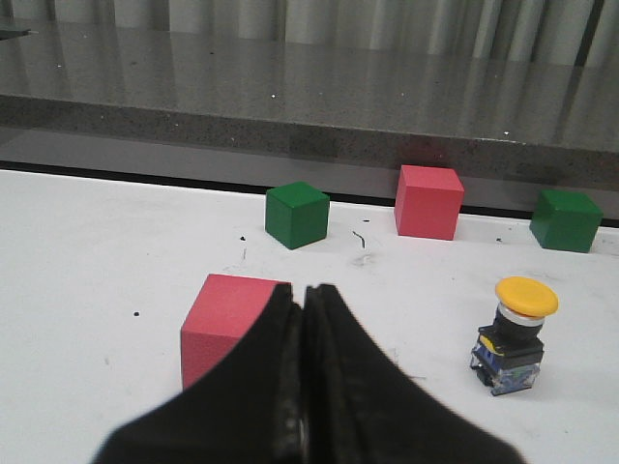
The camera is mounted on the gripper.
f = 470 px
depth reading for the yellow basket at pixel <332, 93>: Not in the image.
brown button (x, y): Brown button not visible.
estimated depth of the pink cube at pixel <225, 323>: 286 millimetres.
